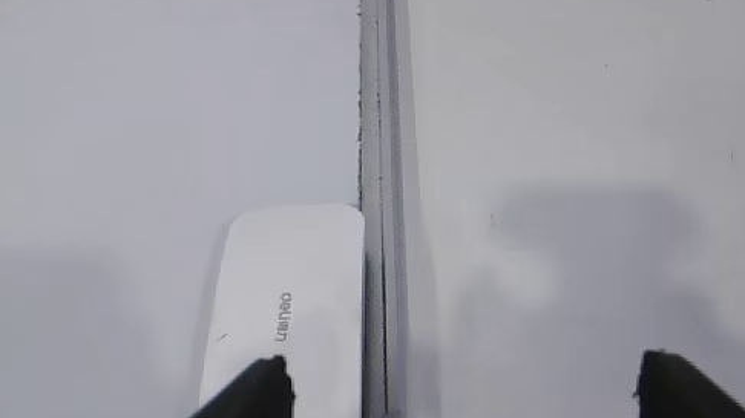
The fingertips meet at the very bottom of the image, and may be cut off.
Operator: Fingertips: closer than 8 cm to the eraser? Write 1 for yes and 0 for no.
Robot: 0
